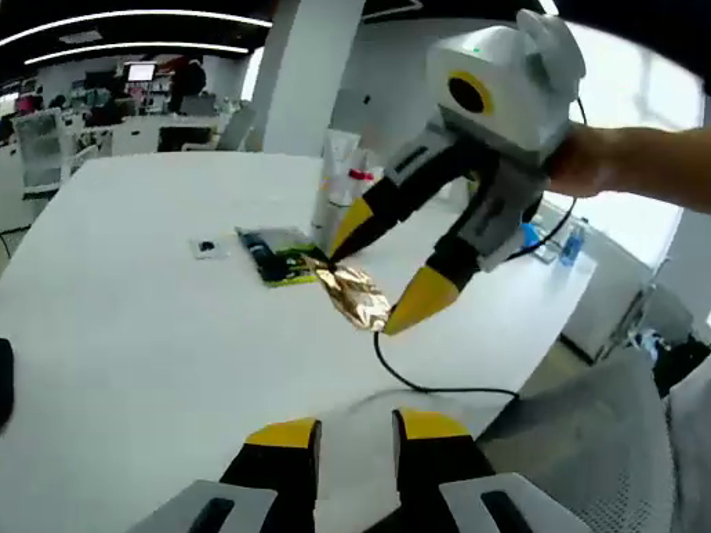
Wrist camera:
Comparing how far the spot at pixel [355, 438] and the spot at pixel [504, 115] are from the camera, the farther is the spot at pixel [355, 438].
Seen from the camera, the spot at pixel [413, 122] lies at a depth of 2.76 m.
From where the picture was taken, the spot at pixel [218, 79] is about 4.27 m away.
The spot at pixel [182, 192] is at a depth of 0.54 m.
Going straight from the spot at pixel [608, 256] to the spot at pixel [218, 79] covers 6.22 m.
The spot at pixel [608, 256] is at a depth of 1.50 m.
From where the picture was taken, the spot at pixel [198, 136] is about 2.20 m away.
